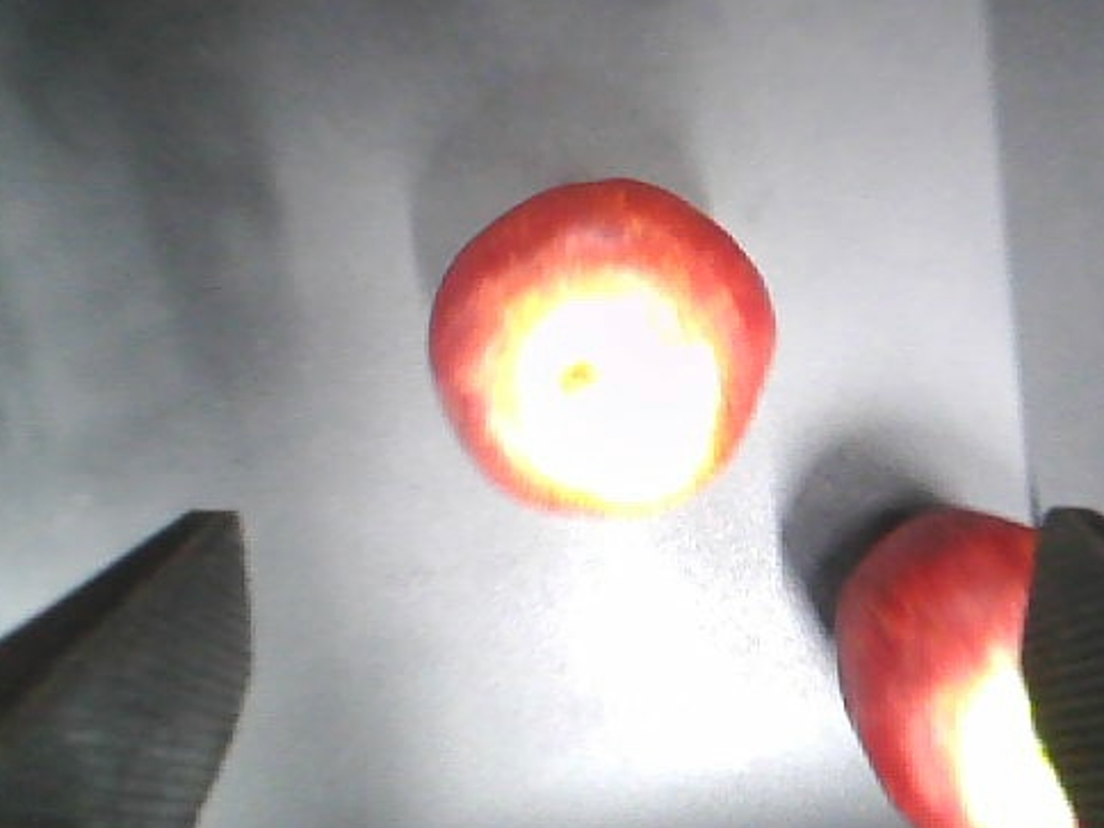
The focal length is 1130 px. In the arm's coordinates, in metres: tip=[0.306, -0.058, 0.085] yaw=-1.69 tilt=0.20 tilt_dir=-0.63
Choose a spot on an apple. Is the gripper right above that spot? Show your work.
Apple: at (603, 322)
Spot straight below the gripper: (575, 371)
Gap right in the picture ≈ 0.005 m
Gap up in the picture ≈ 0.010 m
Picture right, in the arm's axes = (cos(yaw), sin(yaw)) = (cos(-1.69), sin(-1.69)) = (-0.119, -0.993)
Picture up, in the arm's axes = (-sin(yaw), cos(yaw)) = (0.993, -0.119)
Move = gap right * picture right + gap up * picture up = 0.005 * (-0.119, -0.993) + 0.010 * (0.993, -0.119) = (0.009, -0.006) m
Goal = tip + move = (0.306, -0.058) + (0.009, -0.006) = (0.315, -0.064) m
Length of the move = sqrt(0.009^2 + (-0.006)^2) = 0.011 m
Lined up (within 0.02 m)? 0.011 < 0.02, so yes
